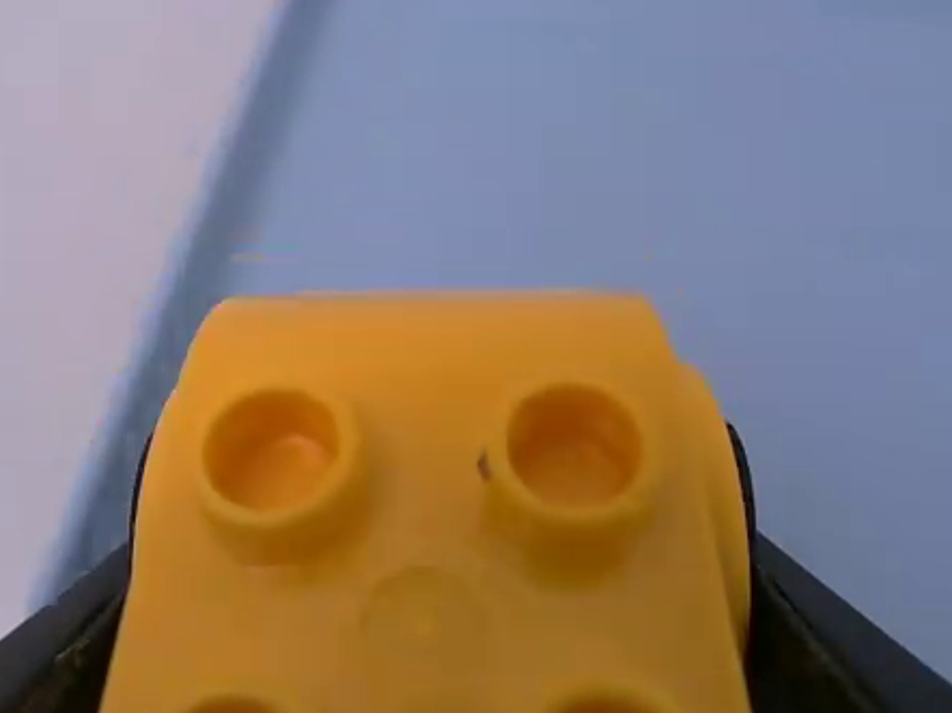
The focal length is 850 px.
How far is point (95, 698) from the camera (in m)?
0.065
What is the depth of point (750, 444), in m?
0.143
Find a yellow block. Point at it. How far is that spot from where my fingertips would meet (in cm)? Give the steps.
Where the fingertips would meet: at (446, 580), depth ≈ 9.5 cm
Yellow block: at (444, 541), depth ≈ 6.3 cm
Ahead = object depth − fingertip depth = 6.3 − 9.5 = -3.2 cm
Right of the fingertips ≈ 0.0 cm
Down from the fingertips ≈ -1.5 cm
Distance = √(ahead² + right² + down²) = √((-3.2)² + 0.0² + (-1.5)²) = 3.5 cm
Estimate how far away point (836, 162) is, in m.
0.173
